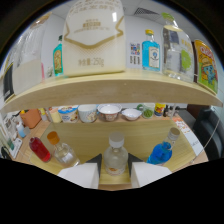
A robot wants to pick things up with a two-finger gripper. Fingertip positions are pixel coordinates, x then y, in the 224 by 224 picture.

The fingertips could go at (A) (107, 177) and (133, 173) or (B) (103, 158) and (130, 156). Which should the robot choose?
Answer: B

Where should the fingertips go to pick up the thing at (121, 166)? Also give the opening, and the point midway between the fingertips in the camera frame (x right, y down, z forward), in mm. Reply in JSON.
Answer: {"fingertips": [[99, 166], [131, 138]], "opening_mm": 66, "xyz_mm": [8, 55, 115]}

